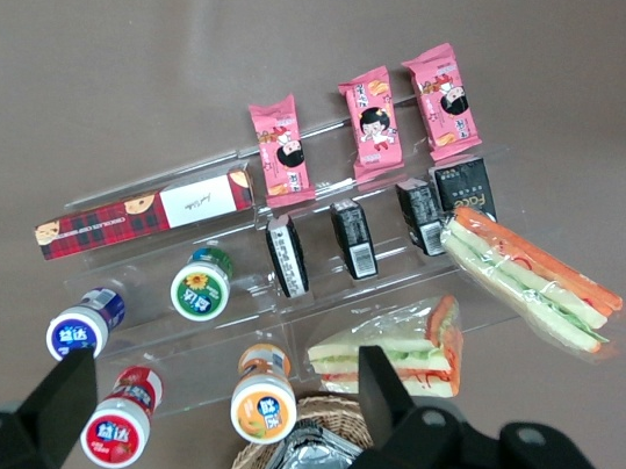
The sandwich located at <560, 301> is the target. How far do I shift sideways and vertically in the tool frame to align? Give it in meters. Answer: 0.245 right, 0.054 down
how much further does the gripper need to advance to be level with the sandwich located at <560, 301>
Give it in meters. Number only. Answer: 0.190
